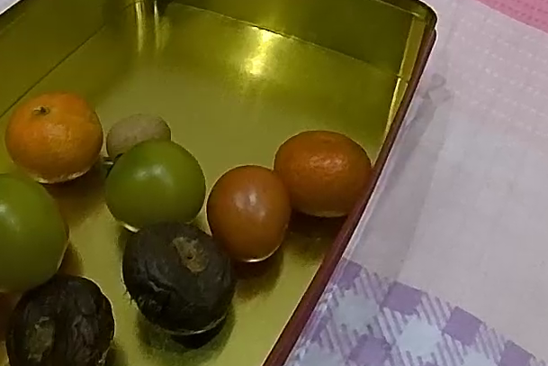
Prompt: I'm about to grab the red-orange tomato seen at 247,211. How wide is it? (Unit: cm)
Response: Roughly 2.9 centimeters.

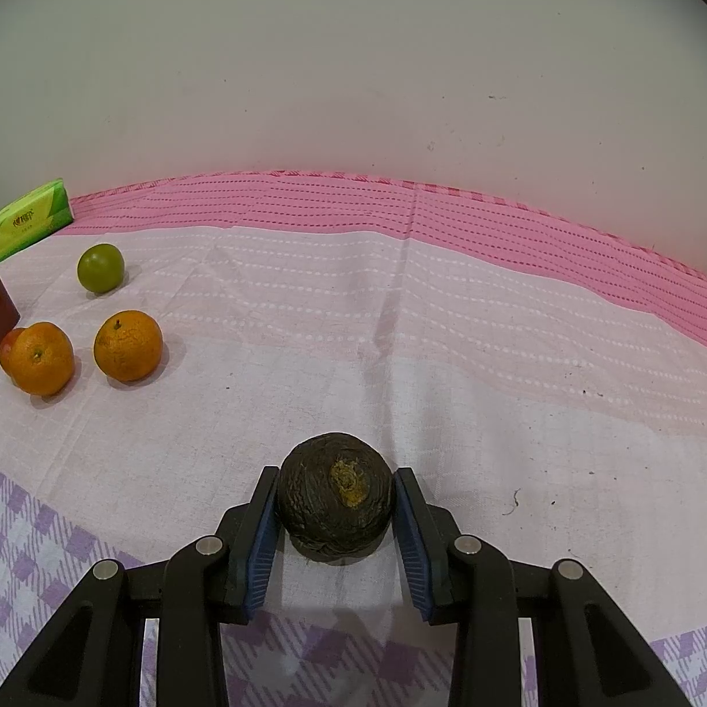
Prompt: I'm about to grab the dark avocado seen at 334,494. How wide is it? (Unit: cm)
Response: Roughly 3.4 centimeters.

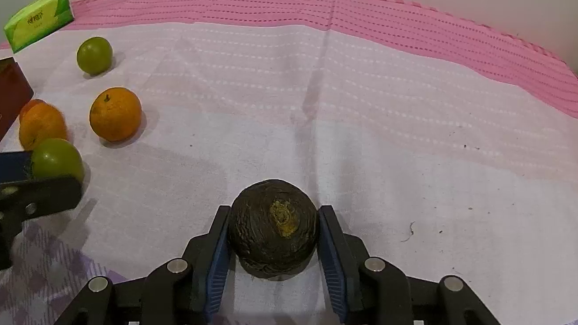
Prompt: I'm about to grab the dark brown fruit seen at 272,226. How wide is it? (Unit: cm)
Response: Roughly 3.5 centimeters.

